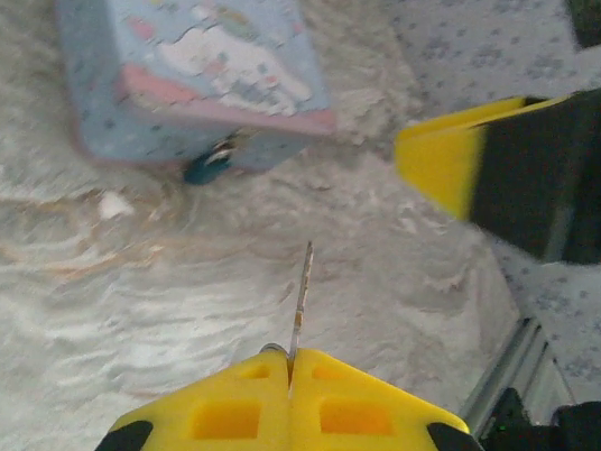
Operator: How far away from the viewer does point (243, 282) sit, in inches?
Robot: Approximately 12.7 inches.
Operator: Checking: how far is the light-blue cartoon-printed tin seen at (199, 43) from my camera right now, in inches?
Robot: Approximately 10.2 inches.
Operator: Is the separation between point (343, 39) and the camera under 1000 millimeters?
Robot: Yes.
